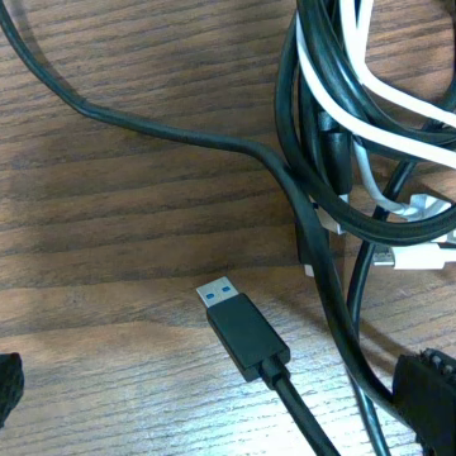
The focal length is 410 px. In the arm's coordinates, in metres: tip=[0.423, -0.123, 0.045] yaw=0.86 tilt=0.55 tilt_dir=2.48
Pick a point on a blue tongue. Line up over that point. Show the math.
Blue tongue: at (210, 295)
Where the gripper would land: (212, 336)
Offset right in the image: about 0.000 m
Offset up in the image: about 0.016 m
Image right, in the arm's axes = (cos(yaw), sin(yaw)) = (cos(0.86), sin(0.86)) = (0.652, 0.758)
Image up, in the arm's axes = (-sin(yaw), cos(yaw)) = (-0.758, 0.652)
Move = offset right * image right + offset up * image up = 0.000 * (0.652, 0.758) + 0.016 * (-0.758, 0.652) = (-0.012, 0.010) m
Target = tip + move = (0.423, -0.123) + (-0.012, 0.010) = (0.411, -0.113) m
Length of the move = sqrt((-0.012)^2 + 0.010^2) = 0.016 m
Lined up before the move (within 0.02 m)? 0.016 < 0.02, so yes
